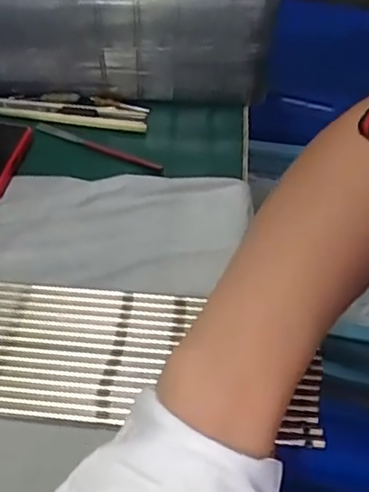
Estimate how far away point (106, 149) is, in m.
0.471
